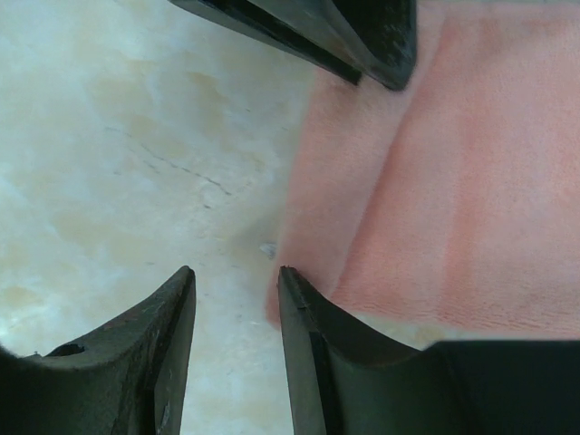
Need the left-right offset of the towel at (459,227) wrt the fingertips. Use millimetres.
Right by 91mm
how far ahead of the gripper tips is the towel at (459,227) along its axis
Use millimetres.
21mm
